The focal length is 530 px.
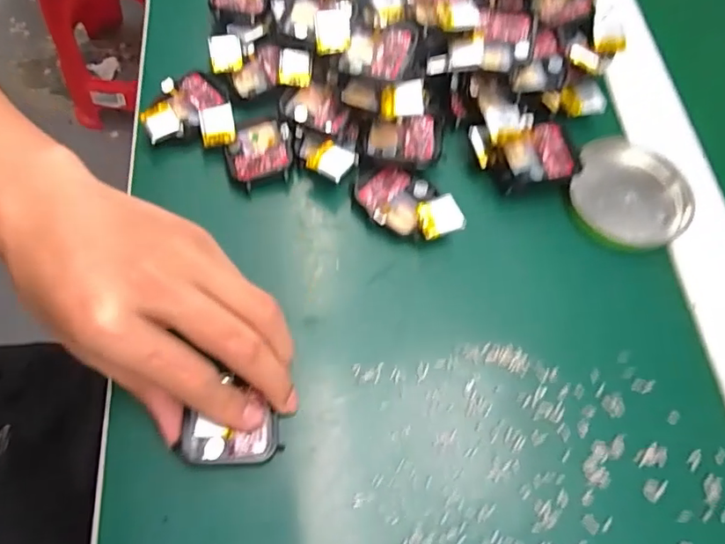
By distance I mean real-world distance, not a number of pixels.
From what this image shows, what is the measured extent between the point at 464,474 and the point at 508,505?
0.074 ft

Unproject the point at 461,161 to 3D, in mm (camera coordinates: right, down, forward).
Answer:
(57, -65, 319)

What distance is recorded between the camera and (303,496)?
0.238 metres

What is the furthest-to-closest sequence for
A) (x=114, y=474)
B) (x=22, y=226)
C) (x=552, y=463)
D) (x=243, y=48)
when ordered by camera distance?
1. (x=243, y=48)
2. (x=552, y=463)
3. (x=114, y=474)
4. (x=22, y=226)

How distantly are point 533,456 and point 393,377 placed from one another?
7.2 cm

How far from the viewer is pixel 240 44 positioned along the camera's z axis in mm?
321

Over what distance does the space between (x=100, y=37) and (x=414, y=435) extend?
1.304m

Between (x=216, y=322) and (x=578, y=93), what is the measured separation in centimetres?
25.2

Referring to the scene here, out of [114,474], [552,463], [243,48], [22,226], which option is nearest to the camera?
[22,226]

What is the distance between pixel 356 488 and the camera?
241mm

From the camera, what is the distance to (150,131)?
0.287 meters

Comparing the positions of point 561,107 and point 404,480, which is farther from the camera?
point 561,107

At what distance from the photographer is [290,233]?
28.7 cm

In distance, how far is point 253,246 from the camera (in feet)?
0.928

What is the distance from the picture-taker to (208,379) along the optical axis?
0.207 metres

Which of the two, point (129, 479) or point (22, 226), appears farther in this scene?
point (129, 479)

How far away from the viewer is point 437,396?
262 mm

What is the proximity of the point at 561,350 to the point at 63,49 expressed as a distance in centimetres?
108.5

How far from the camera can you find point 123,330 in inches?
7.27

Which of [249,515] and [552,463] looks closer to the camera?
[249,515]

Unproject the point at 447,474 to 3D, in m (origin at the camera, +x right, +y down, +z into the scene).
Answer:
(0.037, 0.092, 0.248)

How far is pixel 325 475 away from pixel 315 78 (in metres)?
0.218

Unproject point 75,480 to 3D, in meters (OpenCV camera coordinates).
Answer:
(-0.198, 0.143, 0.345)
